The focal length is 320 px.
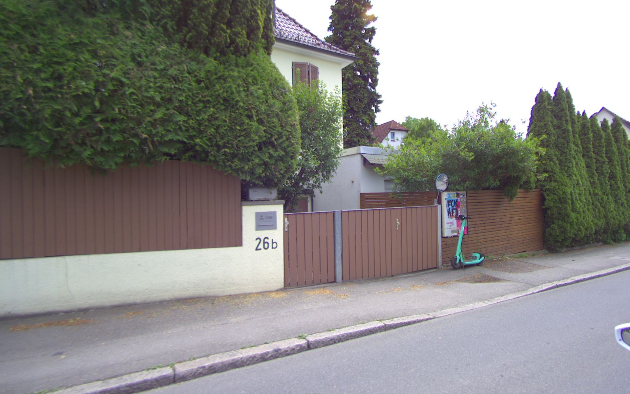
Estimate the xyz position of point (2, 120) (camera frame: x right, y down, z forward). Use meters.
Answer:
(-3.14, -0.76, 3.21)

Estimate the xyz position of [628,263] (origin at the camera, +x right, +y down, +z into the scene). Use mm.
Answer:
(8074, 1592, 8389)

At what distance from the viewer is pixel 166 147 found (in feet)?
13.5

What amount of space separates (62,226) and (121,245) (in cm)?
67

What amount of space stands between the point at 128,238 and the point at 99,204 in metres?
0.54

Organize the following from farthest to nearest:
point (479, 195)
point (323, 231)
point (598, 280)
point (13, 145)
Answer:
point (479, 195)
point (598, 280)
point (323, 231)
point (13, 145)

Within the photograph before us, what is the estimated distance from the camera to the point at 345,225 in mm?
6135

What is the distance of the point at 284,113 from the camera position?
505 centimetres

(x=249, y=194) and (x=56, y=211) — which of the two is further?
(x=249, y=194)

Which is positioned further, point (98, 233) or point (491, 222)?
point (491, 222)

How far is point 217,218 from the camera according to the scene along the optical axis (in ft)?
16.1

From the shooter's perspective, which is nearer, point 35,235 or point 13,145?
point 13,145

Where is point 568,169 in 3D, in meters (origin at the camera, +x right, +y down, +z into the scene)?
(7.96, -0.91, 10.22)

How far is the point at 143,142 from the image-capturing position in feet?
12.8

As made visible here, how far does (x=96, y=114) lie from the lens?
3885mm

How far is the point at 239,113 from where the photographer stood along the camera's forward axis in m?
4.49

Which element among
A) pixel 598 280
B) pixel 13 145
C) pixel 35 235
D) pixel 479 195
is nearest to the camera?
pixel 13 145

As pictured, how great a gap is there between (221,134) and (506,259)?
305 inches

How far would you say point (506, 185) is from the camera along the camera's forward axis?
8.69 metres

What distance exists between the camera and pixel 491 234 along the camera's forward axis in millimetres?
8769

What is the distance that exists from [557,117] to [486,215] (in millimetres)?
4656

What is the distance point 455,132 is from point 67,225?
298 inches

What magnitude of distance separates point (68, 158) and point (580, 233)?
564 inches
